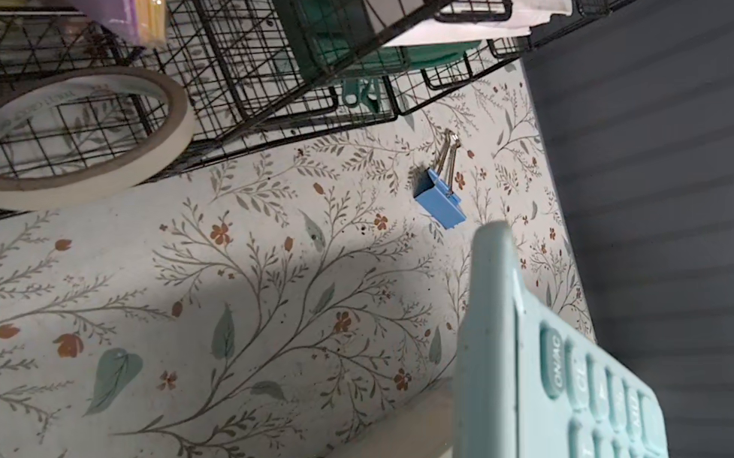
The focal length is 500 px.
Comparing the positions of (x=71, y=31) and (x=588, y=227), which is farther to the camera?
(x=588, y=227)

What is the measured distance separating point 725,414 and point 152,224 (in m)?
0.756

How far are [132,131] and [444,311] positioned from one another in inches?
10.88

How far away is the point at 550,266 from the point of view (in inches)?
24.37

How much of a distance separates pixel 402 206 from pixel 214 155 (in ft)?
0.538

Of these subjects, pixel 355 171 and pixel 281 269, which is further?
pixel 355 171

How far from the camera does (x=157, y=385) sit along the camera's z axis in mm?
304

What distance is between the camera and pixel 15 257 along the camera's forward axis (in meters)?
0.279

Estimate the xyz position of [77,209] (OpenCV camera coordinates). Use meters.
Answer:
(-0.142, -0.008, 0.299)

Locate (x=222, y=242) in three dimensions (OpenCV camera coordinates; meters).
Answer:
(-0.085, 0.009, 0.344)

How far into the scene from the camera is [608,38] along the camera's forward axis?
64.2 centimetres

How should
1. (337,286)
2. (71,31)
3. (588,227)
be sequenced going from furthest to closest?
(588,227), (337,286), (71,31)

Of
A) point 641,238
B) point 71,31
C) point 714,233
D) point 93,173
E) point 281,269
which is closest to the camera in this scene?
point 93,173

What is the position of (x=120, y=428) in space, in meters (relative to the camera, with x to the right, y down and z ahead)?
(-0.122, 0.097, 0.290)

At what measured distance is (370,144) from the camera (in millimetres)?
446

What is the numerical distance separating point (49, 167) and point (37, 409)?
0.109 m

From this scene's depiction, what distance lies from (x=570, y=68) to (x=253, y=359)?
577 mm

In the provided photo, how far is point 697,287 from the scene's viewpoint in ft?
2.054

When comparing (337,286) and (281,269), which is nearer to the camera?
(281,269)

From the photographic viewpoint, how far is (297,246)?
0.379 meters

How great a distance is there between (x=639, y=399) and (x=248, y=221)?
268 millimetres

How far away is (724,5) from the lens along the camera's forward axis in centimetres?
54.1

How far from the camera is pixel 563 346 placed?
12.5 cm
